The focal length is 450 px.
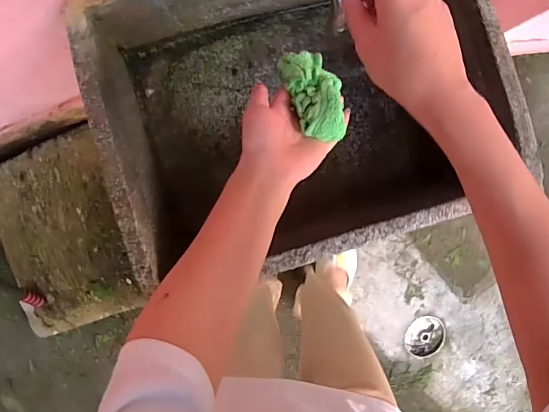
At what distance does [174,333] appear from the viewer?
12.49 inches

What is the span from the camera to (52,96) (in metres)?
0.935

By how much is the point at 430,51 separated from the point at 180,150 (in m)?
0.592

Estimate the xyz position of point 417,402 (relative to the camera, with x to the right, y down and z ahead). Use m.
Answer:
(0.518, 0.708, 1.476)

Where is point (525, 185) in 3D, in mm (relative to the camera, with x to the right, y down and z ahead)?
(157, -17, 254)

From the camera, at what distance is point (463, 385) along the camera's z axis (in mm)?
1432

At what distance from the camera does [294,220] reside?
27.33 inches

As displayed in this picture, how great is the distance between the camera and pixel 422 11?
0.267m

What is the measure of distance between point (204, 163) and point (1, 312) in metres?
1.028

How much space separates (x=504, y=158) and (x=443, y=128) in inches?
1.72

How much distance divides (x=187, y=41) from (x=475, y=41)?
0.495 metres

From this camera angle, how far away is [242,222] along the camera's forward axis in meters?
0.385

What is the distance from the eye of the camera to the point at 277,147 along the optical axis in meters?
0.429

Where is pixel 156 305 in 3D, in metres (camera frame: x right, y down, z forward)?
(-0.091, 0.074, 0.330)

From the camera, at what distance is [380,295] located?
1380 millimetres

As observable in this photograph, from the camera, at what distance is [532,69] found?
1.335 meters
